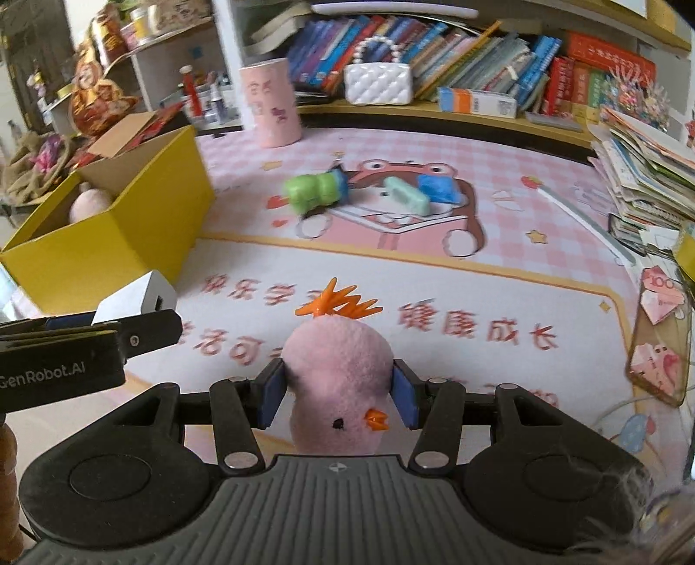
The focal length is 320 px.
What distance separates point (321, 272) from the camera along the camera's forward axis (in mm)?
305

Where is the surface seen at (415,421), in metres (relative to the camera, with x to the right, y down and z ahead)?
(0.024, 0.041, 0.093)

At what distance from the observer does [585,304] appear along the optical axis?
0.786 feet

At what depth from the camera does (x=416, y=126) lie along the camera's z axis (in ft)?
1.795

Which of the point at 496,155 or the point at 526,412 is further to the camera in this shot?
the point at 496,155

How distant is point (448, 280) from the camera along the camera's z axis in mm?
281

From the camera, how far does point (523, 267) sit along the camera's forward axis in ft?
0.919

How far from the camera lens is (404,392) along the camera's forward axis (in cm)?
10.8

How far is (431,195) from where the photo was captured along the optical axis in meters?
0.364

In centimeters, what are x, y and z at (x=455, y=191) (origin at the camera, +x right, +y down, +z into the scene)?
(14.0, -11.5, 35.4)

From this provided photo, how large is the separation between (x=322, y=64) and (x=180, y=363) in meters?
0.639

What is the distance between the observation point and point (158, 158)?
28.9 centimetres

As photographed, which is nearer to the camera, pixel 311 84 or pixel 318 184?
pixel 318 184

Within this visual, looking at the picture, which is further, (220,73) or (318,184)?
(220,73)

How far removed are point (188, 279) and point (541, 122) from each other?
63.6cm

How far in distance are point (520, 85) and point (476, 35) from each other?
0.422 ft

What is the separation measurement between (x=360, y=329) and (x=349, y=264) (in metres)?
0.184

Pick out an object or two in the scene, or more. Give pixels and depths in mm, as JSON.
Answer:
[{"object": "pink plush chick", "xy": [337, 383], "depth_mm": 116}, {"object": "orange plastic crest", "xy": [339, 302], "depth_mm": 155}]
